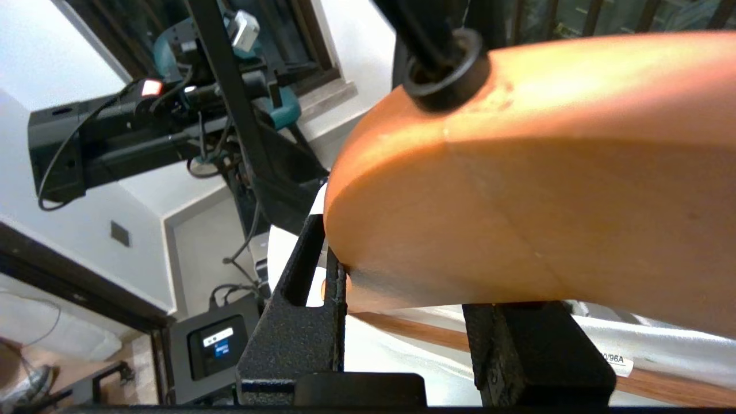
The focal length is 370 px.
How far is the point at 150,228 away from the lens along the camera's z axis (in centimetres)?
166.1

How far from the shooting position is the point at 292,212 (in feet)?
1.023

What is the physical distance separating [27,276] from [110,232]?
31.5 centimetres

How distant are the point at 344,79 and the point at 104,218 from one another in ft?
3.899

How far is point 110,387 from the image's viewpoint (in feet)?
4.565

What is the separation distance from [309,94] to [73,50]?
0.914m

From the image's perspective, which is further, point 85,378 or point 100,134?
point 85,378

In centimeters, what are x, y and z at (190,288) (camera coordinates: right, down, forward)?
(-80.2, 37.1, 164.1)

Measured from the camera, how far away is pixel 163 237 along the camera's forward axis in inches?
67.57

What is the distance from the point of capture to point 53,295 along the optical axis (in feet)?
3.878

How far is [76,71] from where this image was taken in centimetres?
133.8

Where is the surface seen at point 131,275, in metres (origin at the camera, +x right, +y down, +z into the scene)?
(-0.900, 0.267, 1.384)

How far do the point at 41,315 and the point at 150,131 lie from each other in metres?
1.101

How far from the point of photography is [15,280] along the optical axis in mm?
1094

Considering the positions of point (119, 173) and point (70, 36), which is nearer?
point (119, 173)

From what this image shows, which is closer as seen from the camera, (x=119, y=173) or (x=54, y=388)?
(x=119, y=173)

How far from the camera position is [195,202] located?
181.3 cm
